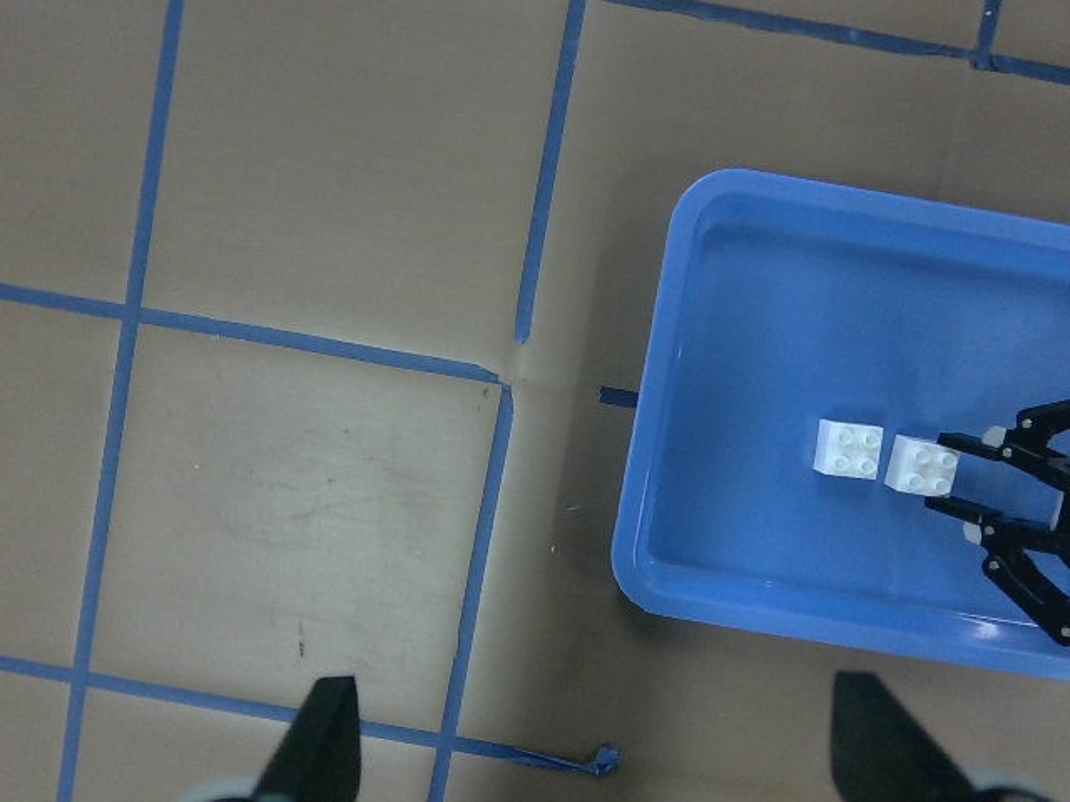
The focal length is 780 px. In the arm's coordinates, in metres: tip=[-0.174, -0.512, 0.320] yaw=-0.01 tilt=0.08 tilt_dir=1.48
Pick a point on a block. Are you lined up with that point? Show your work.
Block: pixel (848, 446)
Where the gripper would land: (560, 478)
Offset right in the picture ≈ 0.173 m
Offset up in the picture ≈ 0.019 m
Picture right, in the arm's axes = (cos(yaw), sin(yaw)) = (cos(-0.01), sin(-0.01)) = (1.000, -0.010)
Picture up, in the arm's axes = (-sin(yaw), cos(yaw)) = (0.010, 1.000)
Move = offset right × picture right + offset up × picture up = 0.173 × (1.000, -0.010) + 0.019 × (0.010, 1.000) = (0.173, 0.017) m
Target = tip + move = (-0.174, -0.512) + (0.173, 0.017) = (-0.001, -0.495) m
Length of the move = √(0.173² + 0.017²) = 0.174 m
Lined up (within 0.02 m)? 0.174 ≥ 0.02, so no
